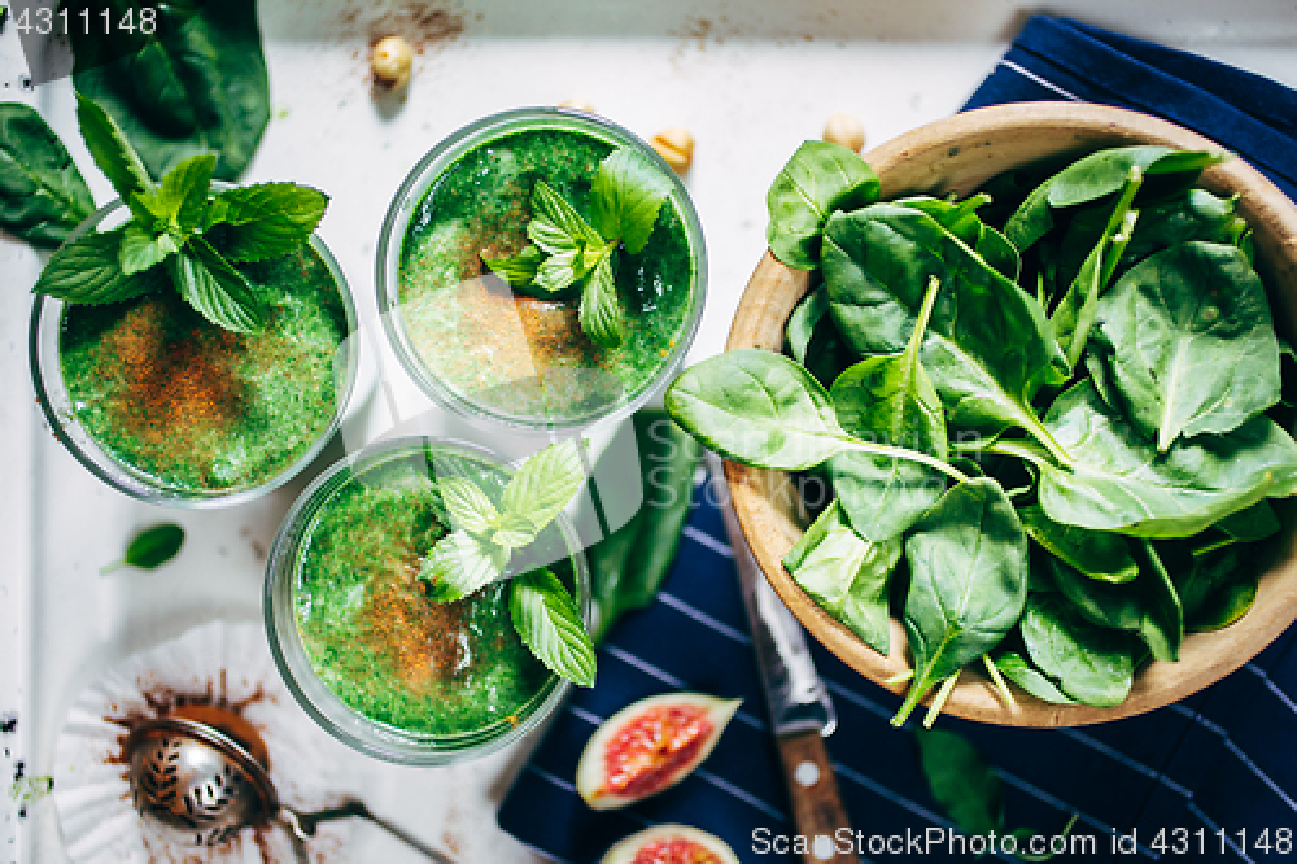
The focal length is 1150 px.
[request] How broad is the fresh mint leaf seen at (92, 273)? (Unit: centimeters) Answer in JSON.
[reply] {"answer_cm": 1.7}
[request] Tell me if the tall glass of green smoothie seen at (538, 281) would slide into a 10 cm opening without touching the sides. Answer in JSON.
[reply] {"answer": true}
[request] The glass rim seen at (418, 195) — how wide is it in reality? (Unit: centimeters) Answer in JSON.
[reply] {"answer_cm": 8.5}
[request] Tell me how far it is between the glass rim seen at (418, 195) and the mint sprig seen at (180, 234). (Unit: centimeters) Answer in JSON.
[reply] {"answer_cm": 5.9}
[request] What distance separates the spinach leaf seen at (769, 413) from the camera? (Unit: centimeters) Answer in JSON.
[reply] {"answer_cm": 24.2}
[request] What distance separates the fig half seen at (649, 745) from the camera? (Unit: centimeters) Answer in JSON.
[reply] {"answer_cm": 31.8}
